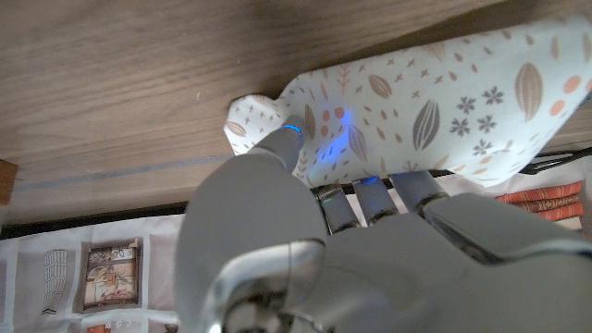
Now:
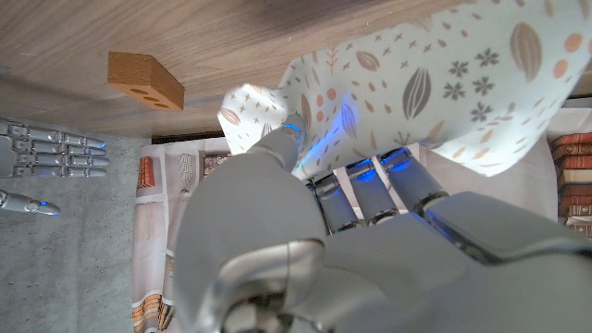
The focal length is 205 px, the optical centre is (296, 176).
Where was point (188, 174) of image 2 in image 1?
[58, 281]
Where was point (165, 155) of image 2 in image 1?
[18, 256]
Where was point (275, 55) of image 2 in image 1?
[176, 120]
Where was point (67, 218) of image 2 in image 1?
out of view
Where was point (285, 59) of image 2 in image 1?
[195, 126]
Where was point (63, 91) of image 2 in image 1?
out of view
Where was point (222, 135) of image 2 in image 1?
[123, 217]
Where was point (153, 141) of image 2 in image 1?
[4, 234]
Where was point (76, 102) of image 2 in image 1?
out of view
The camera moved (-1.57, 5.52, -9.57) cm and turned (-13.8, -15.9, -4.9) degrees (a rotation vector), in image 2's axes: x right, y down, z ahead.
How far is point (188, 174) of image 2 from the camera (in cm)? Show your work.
In image 1: (58, 281)
Lens distortion: small, but non-square pixels can throw off triangulation
Depth by eye ≈ 75.5 cm
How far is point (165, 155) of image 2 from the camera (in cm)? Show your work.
In image 1: (18, 256)
Lens distortion: small, but non-square pixels can throw off triangulation
Depth by eye ≈ 80.3 cm
